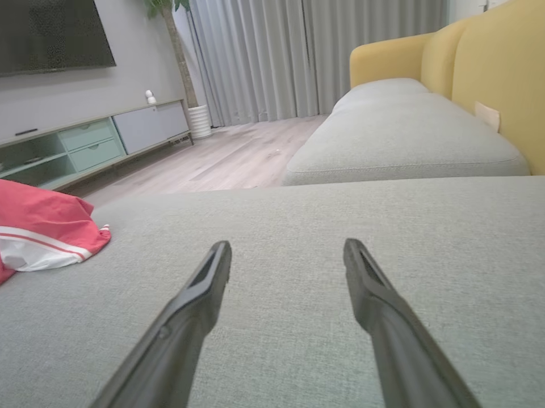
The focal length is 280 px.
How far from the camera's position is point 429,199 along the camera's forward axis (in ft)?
1.139

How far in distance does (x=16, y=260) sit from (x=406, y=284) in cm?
49.3

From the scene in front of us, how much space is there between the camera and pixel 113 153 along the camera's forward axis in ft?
7.687

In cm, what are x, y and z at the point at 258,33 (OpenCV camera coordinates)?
(-17.8, -213.6, 366.2)

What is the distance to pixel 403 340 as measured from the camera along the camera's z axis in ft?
0.213

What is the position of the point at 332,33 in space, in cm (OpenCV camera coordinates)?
(71.8, -202.3, 341.4)

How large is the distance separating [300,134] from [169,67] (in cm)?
190.0

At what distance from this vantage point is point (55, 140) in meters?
1.961

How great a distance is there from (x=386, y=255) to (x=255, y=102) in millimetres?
4076

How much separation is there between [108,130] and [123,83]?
87.6 cm

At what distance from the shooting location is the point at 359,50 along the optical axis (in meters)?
2.625

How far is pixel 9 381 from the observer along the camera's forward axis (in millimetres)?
230

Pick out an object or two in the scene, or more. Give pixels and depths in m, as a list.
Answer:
- garment (17, 229): 0.375 m

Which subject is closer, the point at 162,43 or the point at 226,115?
the point at 162,43

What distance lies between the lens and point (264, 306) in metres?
0.234

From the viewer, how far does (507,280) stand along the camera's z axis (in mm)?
206

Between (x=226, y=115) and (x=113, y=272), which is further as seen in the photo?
(x=226, y=115)

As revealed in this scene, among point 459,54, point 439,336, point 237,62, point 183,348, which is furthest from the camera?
point 237,62
